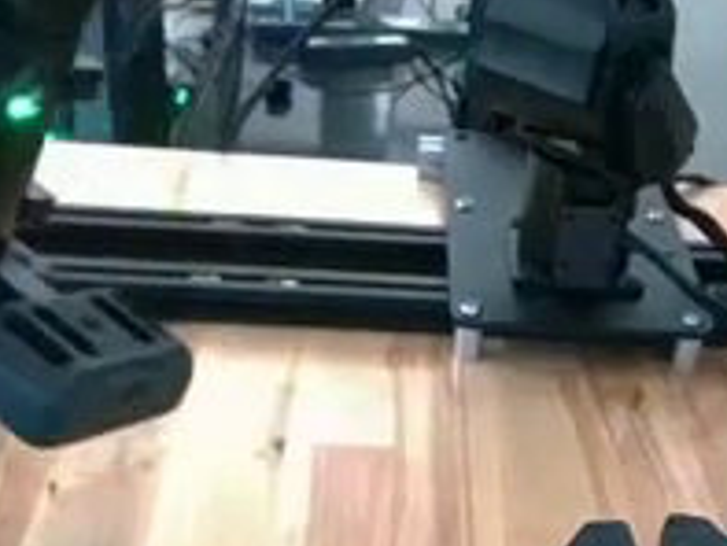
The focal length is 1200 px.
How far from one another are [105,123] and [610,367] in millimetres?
1260

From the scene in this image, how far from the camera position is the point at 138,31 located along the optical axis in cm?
172.2

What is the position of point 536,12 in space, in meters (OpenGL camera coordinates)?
(0.076, 0.110, -0.514)

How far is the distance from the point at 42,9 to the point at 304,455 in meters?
0.252

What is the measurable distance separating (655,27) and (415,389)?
0.188 m

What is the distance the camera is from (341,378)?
0.540m

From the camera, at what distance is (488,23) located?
0.531 metres

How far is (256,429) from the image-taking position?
0.507m

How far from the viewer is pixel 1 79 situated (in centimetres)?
28.6

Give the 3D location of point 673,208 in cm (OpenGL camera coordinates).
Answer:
(15.7, 3.3, -59.1)

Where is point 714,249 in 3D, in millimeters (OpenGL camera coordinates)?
(179, 13, -594)

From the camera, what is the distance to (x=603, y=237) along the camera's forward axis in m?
0.549

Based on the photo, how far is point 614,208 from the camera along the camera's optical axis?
21.42 inches

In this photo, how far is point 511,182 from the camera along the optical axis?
25.45 inches

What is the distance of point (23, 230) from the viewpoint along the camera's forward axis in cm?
61.6
